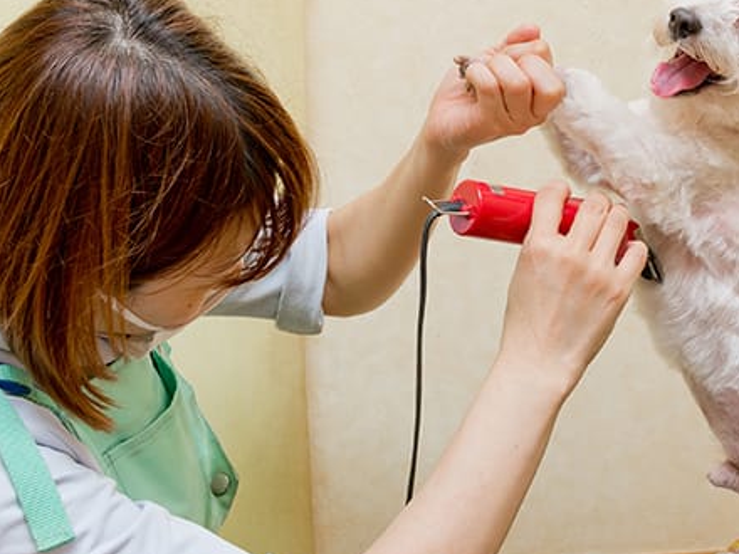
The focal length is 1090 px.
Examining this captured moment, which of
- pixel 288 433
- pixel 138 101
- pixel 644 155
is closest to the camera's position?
pixel 138 101

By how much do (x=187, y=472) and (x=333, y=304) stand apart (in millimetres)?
252

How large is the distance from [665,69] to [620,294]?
29 cm

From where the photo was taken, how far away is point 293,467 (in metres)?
1.46

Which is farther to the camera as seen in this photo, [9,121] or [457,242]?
[457,242]

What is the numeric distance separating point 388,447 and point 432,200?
626 millimetres

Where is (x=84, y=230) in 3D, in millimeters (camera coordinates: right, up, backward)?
(-174, 28, -682)

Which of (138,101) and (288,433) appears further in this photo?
(288,433)

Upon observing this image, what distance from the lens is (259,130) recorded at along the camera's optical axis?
2.34ft

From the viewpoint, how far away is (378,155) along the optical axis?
1.52 meters

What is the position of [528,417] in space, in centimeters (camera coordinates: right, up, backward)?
(11, -10, -76)

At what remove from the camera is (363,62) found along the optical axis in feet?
4.93

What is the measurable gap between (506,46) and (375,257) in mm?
271

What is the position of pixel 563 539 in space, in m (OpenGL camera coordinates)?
(0.29, -0.39, -1.58)

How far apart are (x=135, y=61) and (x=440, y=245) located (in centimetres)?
89

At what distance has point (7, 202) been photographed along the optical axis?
68 cm

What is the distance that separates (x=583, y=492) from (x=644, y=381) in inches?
7.3

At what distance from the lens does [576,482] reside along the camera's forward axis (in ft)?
5.18

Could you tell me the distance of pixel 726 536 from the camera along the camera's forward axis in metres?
1.62

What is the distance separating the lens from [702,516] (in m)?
1.61

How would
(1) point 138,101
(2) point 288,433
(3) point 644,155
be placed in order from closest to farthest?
(1) point 138,101 < (3) point 644,155 < (2) point 288,433

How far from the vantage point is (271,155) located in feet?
2.36

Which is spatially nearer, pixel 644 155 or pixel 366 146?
pixel 644 155
